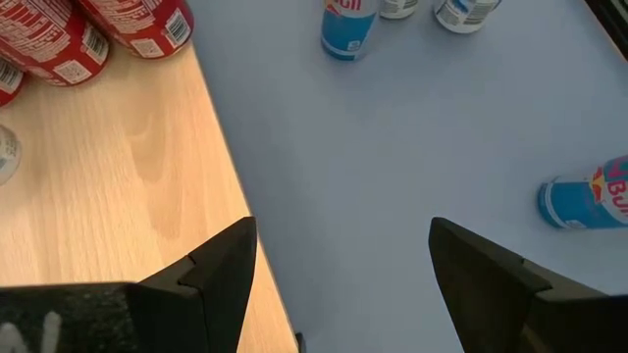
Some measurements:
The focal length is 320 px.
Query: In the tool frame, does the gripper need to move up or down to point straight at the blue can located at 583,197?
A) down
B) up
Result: A
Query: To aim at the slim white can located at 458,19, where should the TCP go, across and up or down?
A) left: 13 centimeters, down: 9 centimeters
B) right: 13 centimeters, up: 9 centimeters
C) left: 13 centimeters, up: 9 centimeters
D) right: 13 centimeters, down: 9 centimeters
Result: B
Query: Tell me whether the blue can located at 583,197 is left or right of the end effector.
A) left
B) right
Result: B
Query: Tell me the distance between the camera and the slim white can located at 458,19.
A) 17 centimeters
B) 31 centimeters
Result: B
